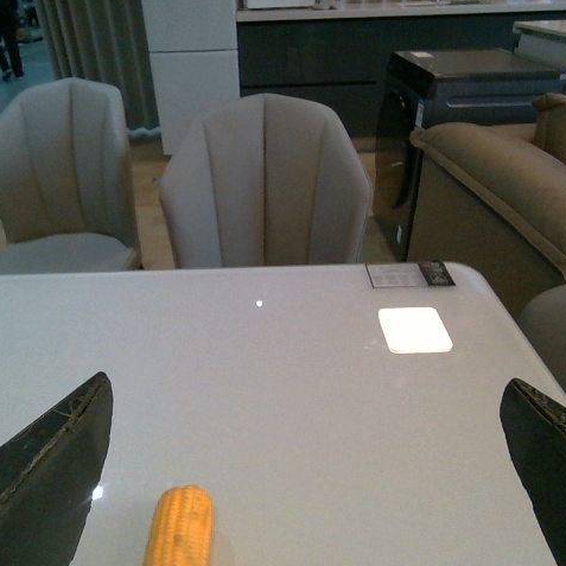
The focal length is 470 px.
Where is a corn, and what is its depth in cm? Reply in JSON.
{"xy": [180, 526], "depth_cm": 36.5}
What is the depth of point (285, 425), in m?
0.539
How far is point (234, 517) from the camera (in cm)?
43.4
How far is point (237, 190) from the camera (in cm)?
102.6
